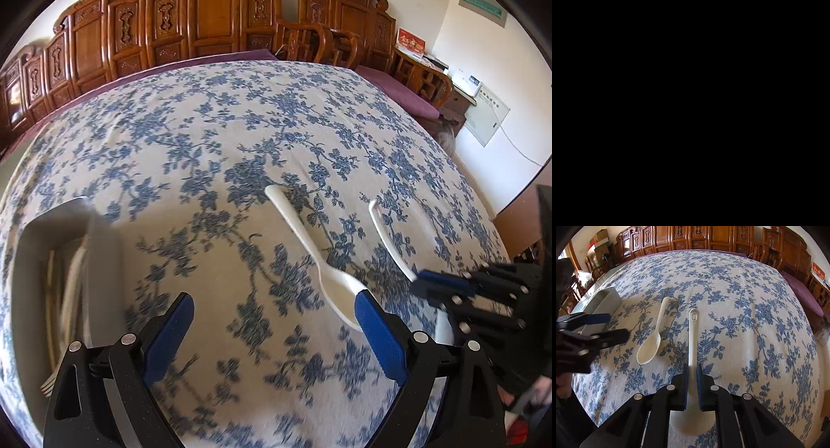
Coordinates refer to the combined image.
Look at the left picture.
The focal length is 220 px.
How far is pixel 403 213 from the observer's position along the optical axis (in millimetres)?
222

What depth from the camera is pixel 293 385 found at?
0.404 feet

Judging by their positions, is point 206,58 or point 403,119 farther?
point 206,58

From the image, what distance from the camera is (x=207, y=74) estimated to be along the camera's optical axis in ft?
1.261

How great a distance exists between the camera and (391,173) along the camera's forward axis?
0.837 feet

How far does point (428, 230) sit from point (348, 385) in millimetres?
195

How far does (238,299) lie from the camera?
15.4 centimetres

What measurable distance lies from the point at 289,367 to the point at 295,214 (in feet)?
0.425

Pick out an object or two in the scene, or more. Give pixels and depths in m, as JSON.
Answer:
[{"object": "grey metal tray", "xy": [107, 241], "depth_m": 0.135}, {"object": "blue-and-white floral tablecloth", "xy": [219, 143], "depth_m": 0.246}, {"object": "white plastic spoon", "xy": [317, 257], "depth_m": 0.178}, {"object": "white long-handled ladle", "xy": [391, 247], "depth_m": 0.191}]

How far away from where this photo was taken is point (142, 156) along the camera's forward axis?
0.224 meters

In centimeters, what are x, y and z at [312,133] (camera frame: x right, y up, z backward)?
(5.0, 12.6, -27.8)

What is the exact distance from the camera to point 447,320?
15.4 centimetres

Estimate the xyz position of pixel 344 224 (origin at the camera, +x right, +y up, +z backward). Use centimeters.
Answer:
(6.6, -0.1, -20.1)

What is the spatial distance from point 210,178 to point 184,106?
7.44 inches

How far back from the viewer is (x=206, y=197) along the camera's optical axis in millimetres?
201

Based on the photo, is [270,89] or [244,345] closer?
[244,345]

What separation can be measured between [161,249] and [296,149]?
0.189 m

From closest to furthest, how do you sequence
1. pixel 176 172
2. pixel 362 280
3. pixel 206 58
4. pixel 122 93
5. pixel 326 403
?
pixel 326 403, pixel 362 280, pixel 176 172, pixel 122 93, pixel 206 58
